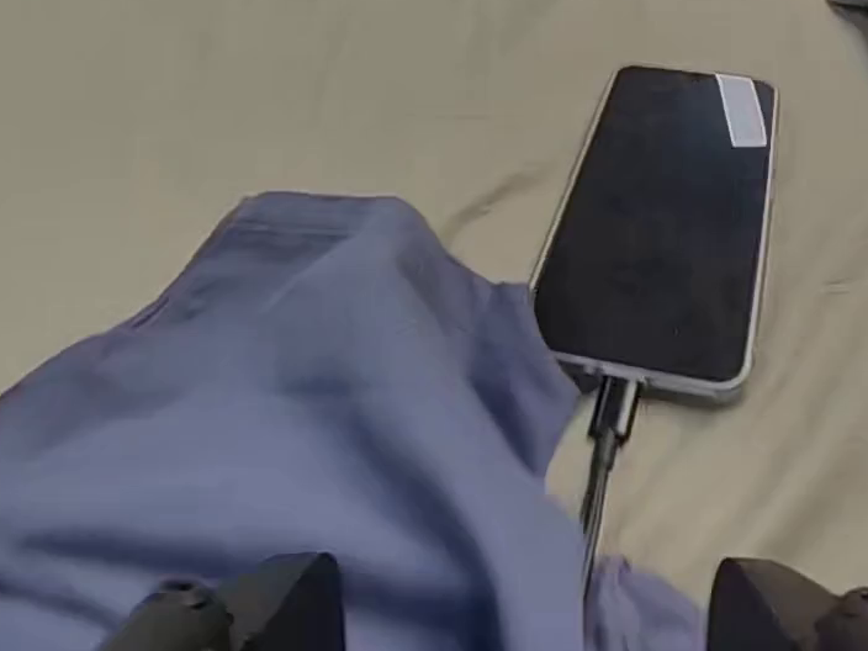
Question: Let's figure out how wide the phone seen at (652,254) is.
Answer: 7.2 centimetres.

